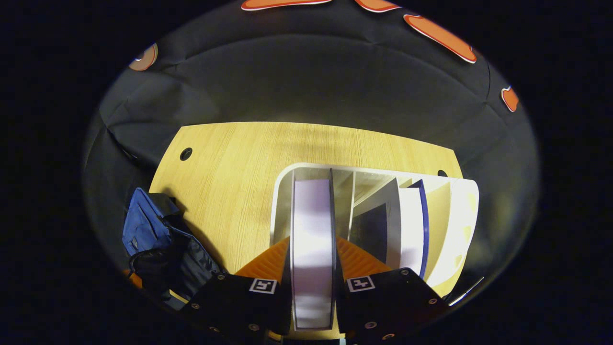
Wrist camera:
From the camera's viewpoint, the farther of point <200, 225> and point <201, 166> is point <201, 166>.
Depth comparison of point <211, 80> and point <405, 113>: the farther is point <405, 113>.
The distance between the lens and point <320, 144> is 409 mm.
